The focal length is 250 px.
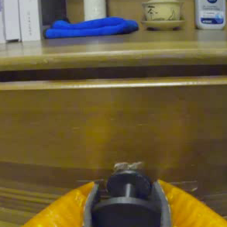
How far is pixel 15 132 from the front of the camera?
169 millimetres

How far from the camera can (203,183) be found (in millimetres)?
171

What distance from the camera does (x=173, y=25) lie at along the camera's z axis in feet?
1.363

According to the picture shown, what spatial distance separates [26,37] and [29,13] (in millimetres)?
46

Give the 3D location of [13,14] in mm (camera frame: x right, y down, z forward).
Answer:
(-169, -181, 357)

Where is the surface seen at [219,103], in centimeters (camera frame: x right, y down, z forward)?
(6.4, -0.6, 14.3)

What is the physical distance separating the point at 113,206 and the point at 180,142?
6.7cm

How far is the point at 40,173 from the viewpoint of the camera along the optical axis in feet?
0.608

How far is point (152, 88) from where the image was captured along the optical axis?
5.64 inches

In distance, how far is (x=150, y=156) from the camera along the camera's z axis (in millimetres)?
165

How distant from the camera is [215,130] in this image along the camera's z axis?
15.1cm

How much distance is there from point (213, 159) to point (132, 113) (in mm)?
69

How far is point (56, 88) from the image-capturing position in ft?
0.492

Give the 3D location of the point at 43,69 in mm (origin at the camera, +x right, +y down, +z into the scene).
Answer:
(-49, -34, 165)

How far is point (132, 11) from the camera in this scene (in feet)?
1.667

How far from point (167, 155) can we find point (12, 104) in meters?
0.111

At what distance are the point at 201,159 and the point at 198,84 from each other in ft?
0.205

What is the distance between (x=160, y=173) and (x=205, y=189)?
4.1 centimetres
